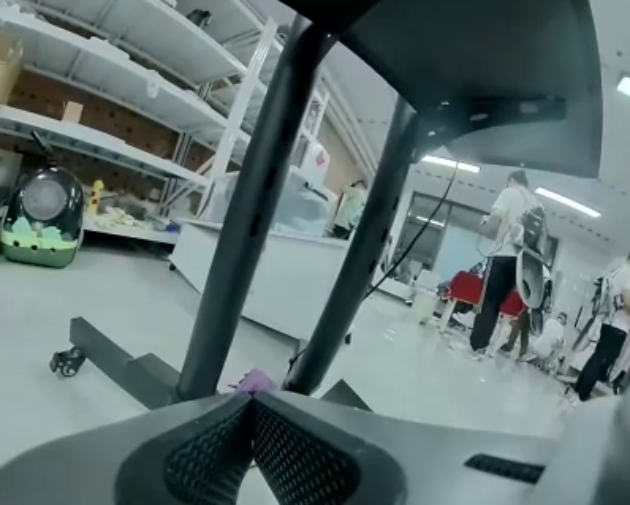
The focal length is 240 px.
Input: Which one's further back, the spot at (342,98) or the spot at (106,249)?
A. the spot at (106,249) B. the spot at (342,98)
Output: B
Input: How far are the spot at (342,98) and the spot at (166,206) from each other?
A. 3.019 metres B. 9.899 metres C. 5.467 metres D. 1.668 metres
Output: A
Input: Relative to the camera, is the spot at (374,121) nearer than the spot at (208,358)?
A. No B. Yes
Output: A
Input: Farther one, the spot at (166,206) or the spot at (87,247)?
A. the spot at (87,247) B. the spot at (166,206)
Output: B
